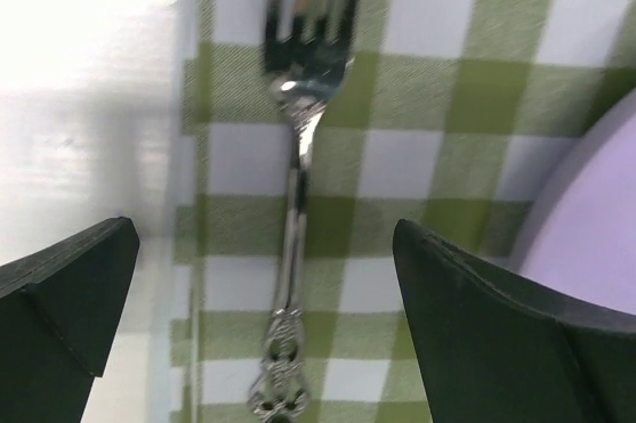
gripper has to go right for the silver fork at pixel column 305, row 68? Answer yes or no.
Yes
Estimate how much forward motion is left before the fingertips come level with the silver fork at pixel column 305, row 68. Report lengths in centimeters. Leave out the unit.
2.7
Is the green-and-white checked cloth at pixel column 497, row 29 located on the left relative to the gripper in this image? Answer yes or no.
No
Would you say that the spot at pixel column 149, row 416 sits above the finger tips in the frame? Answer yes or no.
No
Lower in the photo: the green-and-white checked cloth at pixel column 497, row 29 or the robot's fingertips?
The robot's fingertips
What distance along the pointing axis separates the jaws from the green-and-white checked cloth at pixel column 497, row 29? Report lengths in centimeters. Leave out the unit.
3.8
